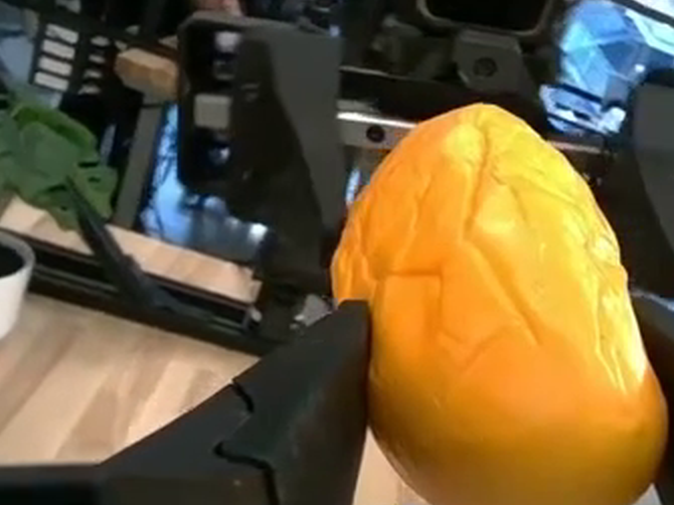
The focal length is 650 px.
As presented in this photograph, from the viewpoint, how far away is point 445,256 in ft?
0.322

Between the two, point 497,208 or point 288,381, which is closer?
point 288,381

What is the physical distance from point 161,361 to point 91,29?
1316 mm

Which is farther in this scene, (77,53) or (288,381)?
(77,53)

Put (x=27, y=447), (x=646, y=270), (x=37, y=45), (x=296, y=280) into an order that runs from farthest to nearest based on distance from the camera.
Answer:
(x=37, y=45), (x=296, y=280), (x=27, y=447), (x=646, y=270)

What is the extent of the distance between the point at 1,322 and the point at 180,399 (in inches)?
6.50

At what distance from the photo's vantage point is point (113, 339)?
0.705m

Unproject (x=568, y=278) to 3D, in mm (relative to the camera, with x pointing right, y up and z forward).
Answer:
(33, -4, 90)

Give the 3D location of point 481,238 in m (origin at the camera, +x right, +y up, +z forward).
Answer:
(0.022, 0.002, 0.097)

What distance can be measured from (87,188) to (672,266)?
525mm

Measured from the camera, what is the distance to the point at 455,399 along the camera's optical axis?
8.8cm

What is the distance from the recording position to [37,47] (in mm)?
1726

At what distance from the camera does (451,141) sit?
0.361 feet

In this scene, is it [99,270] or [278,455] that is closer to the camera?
[278,455]

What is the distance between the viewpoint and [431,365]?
3.61 inches

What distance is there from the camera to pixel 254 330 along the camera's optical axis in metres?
0.755

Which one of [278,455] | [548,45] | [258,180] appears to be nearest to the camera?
[278,455]

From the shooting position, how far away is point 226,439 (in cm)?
6.6

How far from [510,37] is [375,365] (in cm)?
15.9

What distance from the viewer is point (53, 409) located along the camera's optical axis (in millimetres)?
598

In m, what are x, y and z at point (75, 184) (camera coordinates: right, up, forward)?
(-0.207, 0.056, 0.568)

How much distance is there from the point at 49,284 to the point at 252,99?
0.610m
